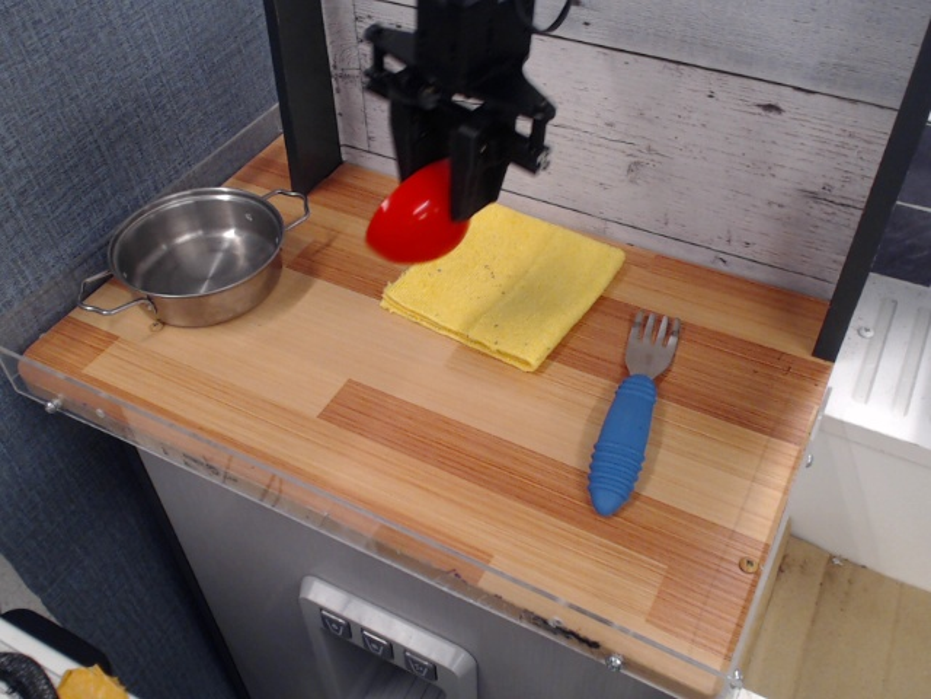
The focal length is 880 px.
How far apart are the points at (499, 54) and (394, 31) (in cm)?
5.6
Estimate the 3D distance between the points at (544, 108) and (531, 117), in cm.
0.8
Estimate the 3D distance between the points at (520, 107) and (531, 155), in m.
0.021
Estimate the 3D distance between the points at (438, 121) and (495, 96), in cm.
4.1
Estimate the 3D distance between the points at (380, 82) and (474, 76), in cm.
6.0
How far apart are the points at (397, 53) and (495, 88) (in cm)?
5.0
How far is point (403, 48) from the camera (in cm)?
38.7
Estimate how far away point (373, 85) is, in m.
0.411
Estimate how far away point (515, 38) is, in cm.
37.5
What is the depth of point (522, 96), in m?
0.363
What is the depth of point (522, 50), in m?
0.383
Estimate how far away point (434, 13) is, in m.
0.352
